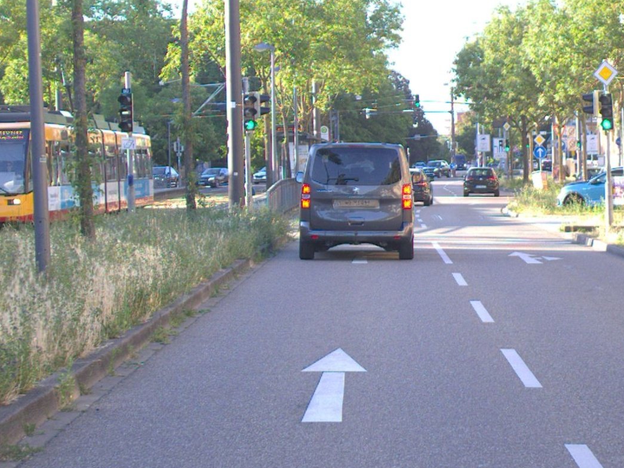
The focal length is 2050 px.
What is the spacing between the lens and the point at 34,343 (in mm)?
12313

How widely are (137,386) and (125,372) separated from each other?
2.45 ft

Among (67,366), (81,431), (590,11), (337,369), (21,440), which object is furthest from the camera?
(590,11)

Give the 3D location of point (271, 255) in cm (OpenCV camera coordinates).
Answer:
(-61, 31, 3058)

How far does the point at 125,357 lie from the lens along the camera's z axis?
14.9 meters

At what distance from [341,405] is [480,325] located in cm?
661

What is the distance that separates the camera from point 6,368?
1172 centimetres

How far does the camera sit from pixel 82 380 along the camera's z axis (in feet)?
42.2

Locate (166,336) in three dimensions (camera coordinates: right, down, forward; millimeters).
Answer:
(-1245, 871, 17611)

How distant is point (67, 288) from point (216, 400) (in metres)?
3.10

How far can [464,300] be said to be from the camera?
893 inches

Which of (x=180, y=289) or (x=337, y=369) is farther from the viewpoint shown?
(x=180, y=289)

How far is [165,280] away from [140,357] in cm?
379

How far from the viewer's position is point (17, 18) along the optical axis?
71797mm

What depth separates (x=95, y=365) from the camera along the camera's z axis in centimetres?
1420

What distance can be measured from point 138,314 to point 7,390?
17.7 feet

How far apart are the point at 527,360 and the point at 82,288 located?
3614 mm

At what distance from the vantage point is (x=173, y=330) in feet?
59.3

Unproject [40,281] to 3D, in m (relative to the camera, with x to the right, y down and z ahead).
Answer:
(-2.17, 0.38, 16.51)

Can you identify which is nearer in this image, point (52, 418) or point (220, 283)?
point (52, 418)

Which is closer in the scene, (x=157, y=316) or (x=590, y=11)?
(x=157, y=316)

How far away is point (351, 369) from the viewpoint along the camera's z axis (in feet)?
50.0

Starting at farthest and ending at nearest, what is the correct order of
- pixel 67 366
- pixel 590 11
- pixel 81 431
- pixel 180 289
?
pixel 590 11 > pixel 180 289 > pixel 67 366 > pixel 81 431
